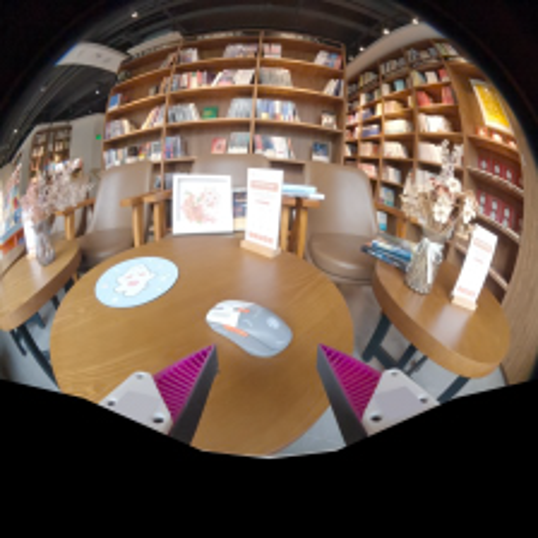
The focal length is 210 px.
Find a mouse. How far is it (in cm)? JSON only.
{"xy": [255, 330], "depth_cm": 26.9}
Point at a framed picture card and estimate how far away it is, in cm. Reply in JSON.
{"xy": [200, 205], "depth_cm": 91.8}
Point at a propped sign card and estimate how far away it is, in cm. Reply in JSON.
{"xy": [265, 186], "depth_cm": 48.2}
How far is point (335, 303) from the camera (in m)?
0.379
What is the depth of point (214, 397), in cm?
19.9
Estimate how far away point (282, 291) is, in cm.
40.2
